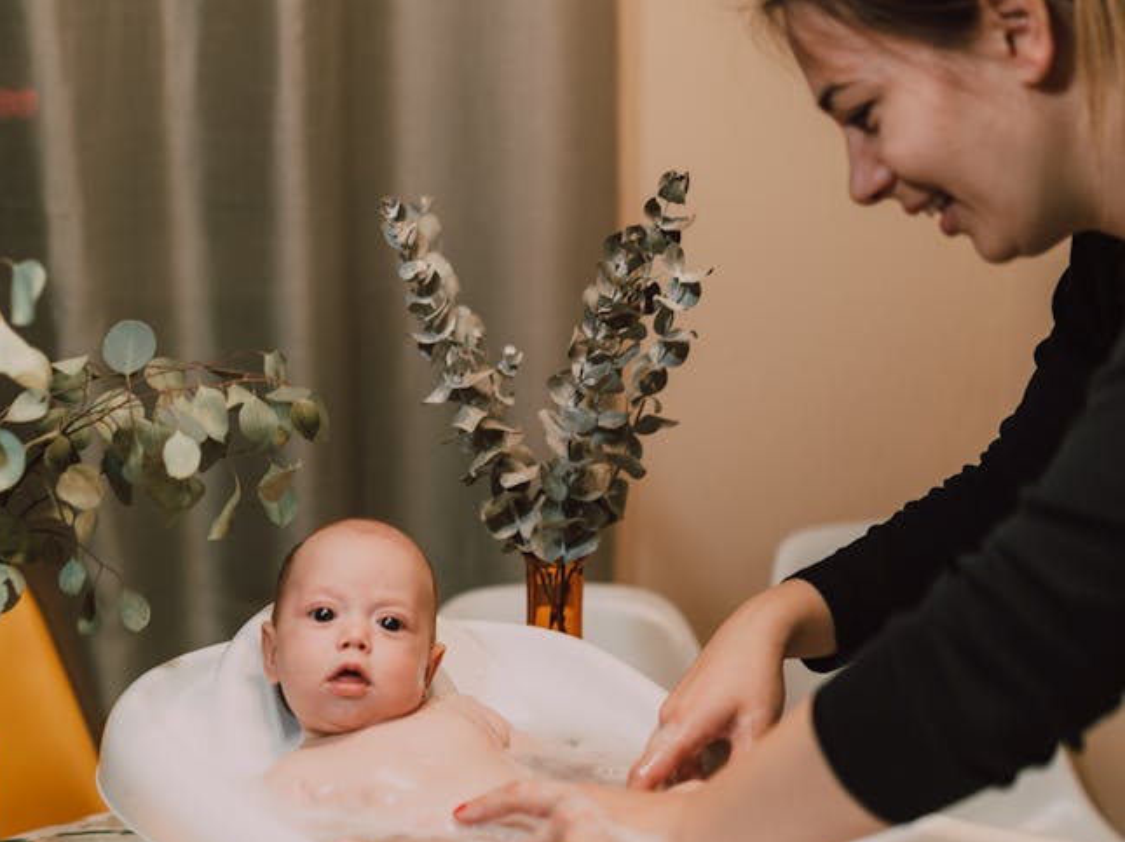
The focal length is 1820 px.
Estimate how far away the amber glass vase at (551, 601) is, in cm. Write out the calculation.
Endpoints: (528, 555), (580, 638)
Physical size ≈ 8.5 cm
Size in pixels = √((580 − 528)² + (638 − 555)²) = 98 px
Depth = focal length × physical size ÷ size in pixels = 1820 × 8.5 ÷ 98 = 157.9 cm
